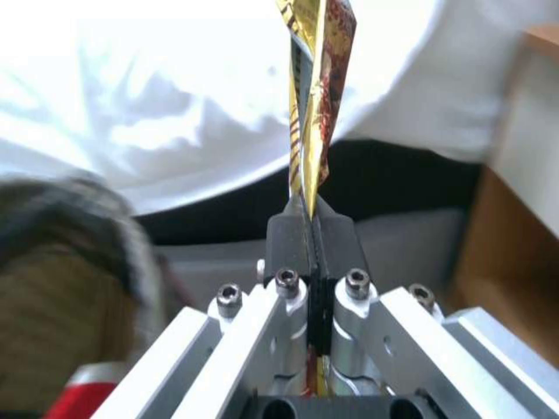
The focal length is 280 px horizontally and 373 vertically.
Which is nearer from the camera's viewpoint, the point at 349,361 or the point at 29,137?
the point at 349,361

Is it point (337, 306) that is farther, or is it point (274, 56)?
point (274, 56)

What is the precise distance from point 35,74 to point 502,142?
69.6 centimetres

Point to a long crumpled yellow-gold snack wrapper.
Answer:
[315,99]

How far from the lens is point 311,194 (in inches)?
4.62

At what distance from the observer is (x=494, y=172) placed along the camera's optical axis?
19.17 inches

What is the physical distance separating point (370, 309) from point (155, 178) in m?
0.42

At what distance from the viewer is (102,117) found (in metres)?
0.39

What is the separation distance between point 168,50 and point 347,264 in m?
0.32

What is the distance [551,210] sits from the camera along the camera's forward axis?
0.39 meters

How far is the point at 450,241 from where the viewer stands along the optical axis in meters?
0.59

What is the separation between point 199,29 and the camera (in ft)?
1.08

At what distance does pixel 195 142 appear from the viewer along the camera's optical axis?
37.5 centimetres

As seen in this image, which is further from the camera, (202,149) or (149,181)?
(149,181)

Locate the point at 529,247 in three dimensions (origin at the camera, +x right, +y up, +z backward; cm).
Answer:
(50.4, -5.7, -56.2)

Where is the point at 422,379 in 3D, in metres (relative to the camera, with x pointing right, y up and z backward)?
(0.035, -0.031, -0.068)

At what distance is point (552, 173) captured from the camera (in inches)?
15.10

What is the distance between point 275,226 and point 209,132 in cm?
27.1
